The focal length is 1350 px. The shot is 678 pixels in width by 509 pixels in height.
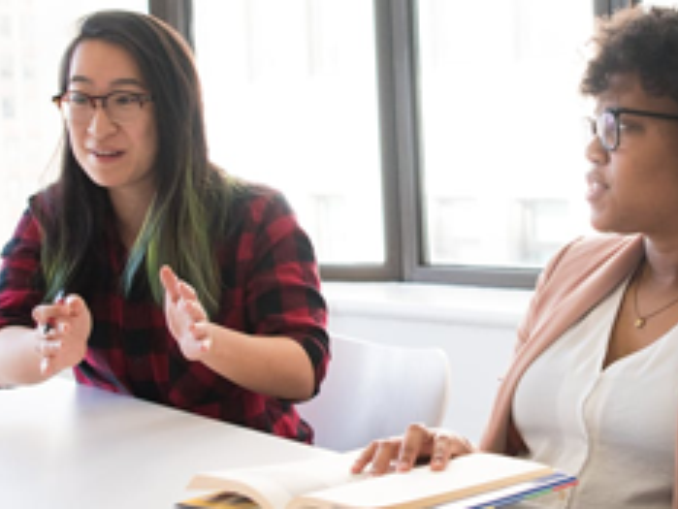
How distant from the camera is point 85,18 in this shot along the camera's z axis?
2386 millimetres

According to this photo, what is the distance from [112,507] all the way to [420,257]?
2.63 meters

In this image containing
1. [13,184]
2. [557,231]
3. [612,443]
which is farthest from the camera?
[13,184]

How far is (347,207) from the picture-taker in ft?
14.0

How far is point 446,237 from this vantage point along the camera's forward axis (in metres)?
4.07

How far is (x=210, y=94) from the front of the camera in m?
4.40

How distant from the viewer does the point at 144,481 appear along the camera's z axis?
1.66 metres

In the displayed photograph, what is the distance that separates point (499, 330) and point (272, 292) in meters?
1.22

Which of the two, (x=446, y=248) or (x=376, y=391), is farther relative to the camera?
(x=446, y=248)

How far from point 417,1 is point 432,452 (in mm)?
2566

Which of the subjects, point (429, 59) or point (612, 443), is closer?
point (612, 443)

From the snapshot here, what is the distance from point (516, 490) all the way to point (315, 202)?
116 inches

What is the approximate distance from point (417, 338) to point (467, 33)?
929 millimetres

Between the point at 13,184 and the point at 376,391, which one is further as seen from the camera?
the point at 13,184

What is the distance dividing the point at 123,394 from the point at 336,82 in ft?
6.77

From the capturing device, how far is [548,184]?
3759 mm

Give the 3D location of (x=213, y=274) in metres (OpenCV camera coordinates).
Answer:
(-0.21, 0.03, 2.31)

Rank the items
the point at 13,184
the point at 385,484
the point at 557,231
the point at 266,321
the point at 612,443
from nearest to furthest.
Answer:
the point at 385,484 < the point at 612,443 < the point at 266,321 < the point at 557,231 < the point at 13,184

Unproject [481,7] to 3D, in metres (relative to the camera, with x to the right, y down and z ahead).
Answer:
(0.41, -0.71, 3.85)

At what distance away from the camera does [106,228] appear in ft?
8.03

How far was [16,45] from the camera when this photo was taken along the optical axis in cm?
442

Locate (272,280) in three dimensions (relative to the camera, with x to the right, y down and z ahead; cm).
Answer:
(-11, 4, 227)

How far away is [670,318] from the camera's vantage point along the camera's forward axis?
5.89 feet
